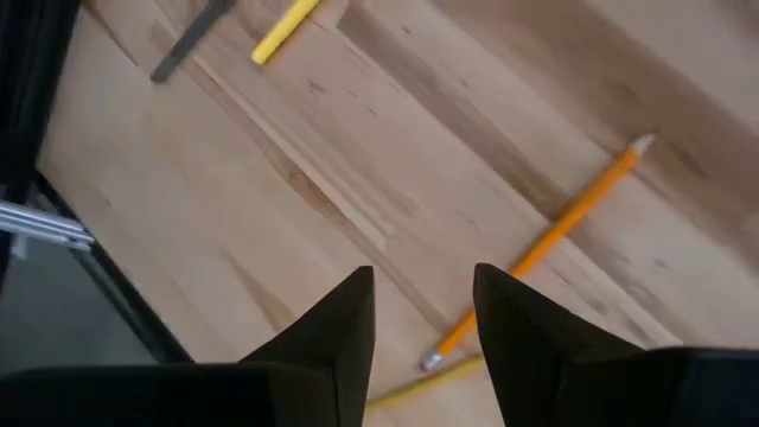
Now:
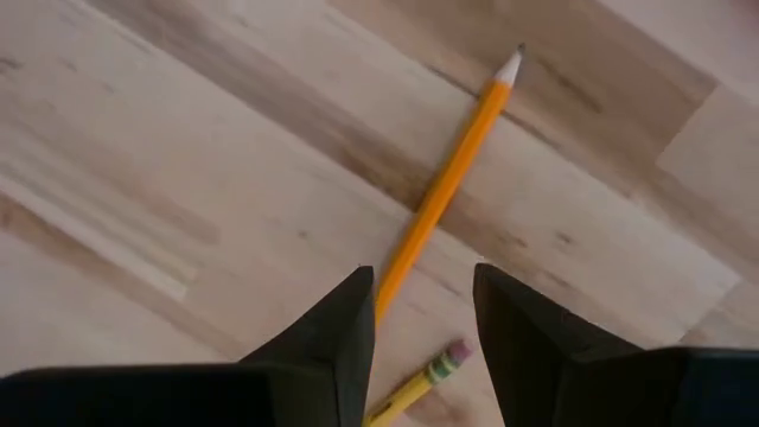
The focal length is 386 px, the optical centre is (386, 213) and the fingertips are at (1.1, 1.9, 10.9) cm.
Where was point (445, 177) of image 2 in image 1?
[577, 205]
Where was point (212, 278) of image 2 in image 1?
[404, 237]
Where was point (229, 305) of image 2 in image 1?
[410, 257]
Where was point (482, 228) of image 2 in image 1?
[598, 244]
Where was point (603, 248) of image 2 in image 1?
[690, 277]
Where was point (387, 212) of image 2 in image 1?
[532, 220]
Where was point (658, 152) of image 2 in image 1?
[748, 216]
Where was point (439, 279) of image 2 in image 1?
[558, 272]
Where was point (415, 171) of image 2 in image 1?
[557, 196]
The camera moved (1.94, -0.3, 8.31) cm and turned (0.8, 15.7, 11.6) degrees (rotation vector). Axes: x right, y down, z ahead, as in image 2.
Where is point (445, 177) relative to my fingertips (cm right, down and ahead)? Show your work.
In image 1: (577, 205)
Lens distortion: small, but the point shifts too little to triangulate reliably
Depth by eye: about 13.1 cm
Right of the camera = (x - centre x) * depth / focal length = (445 - 386) * 13.1 / 386 = 2.0 cm
Down from the camera = (y - centre y) * depth / focal length = (177 - 213) * 13.1 / 386 = -1.2 cm
From the fingertips = (right, down, depth) - fingertips = (2.0, -1.2, 13.1) - (1.1, 1.9, 10.9) = (0.9, -3.1, 2.2) cm
If I closed now, would that point be between the fingertips? no
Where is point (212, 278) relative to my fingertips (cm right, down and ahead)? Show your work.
In image 1: (404, 237)
Lens distortion: small
With the camera's turn undone = (404, 237) rotated by (-0.8, -15.7, -11.6) degrees = (303, 250)
Disparity in x = 303 - 212 = 91 px
Pixels from centre = 303 - 386 = -83 px
Depth = (focal length * move right - pixels from centre * move ahead) / disparity = (386 * 1.94 - (-83) * 8.31) / 91 = (748.84 - (-689.73)) / 91 = 1438.57 / 91 = 15.8 cm
Right of the camera = (x - centre x) * depth / focal length = (212 - 386) * 15.8 / 386 = -7.1 cm
Down from the camera = (y - centre y) * depth / focal length = (278 - 213) * 15.8 / 386 = 2.7 cm
From the fingertips = (right, down, depth) - fingertips = (-7.1, 2.7, 15.8) - (1.1, 1.9, 10.9) = (-8.2, 0.8, 4.9) cm
If I closed now, would that point be between the fingertips? no
